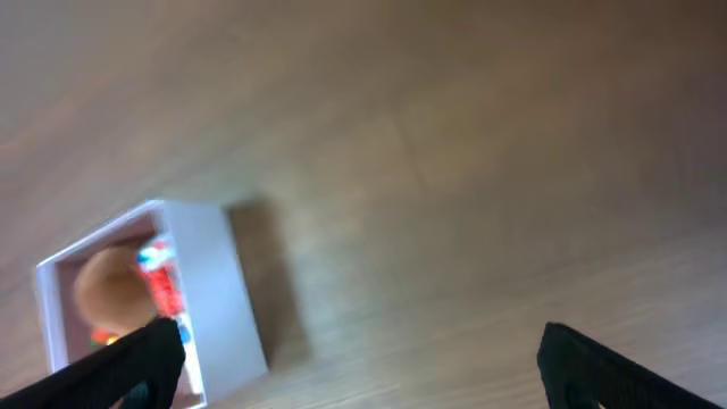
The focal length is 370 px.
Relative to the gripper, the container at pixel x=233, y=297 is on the left.
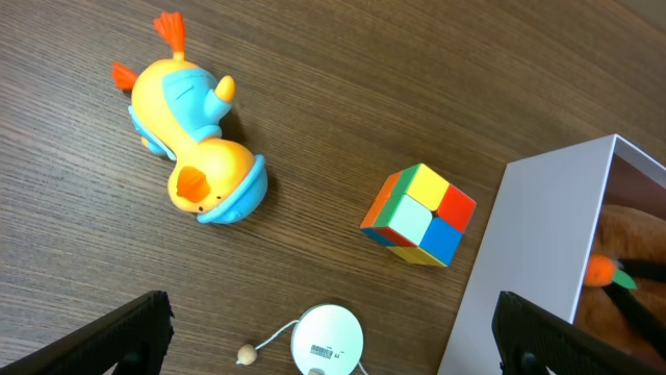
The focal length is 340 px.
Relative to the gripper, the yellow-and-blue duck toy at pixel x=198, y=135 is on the left.
